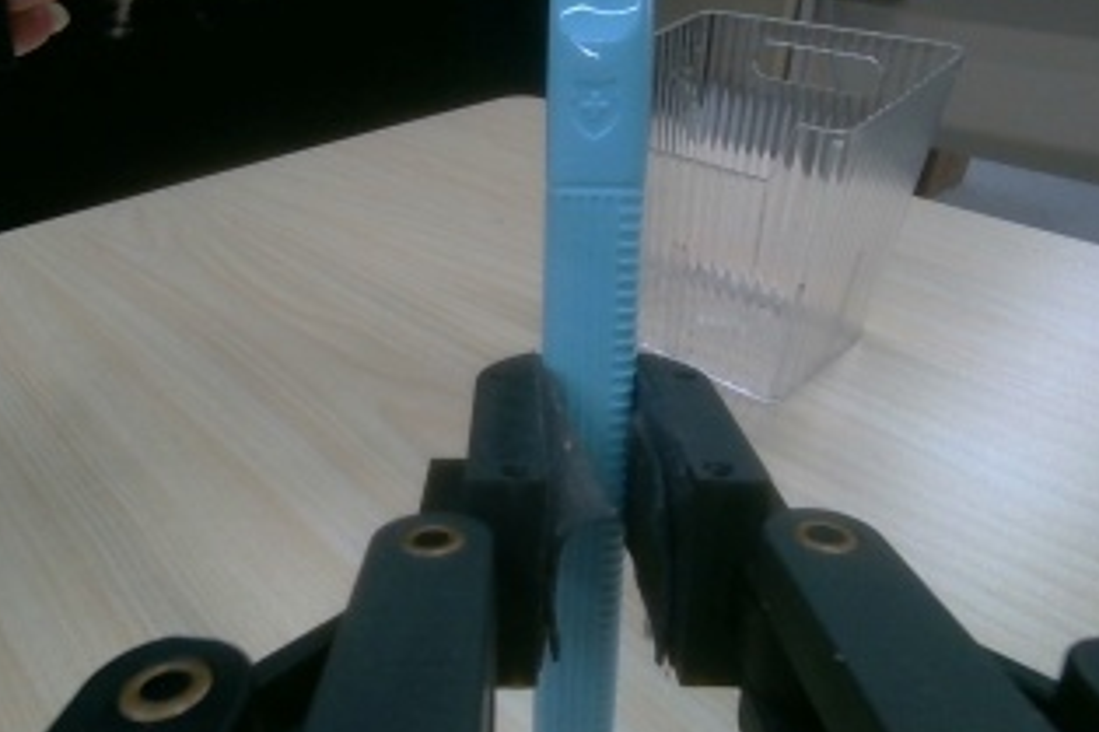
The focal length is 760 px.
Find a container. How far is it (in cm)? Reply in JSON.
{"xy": [799, 106], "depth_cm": 31.0}
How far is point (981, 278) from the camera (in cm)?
36.3
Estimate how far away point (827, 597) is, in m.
0.059
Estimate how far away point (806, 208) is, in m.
0.236
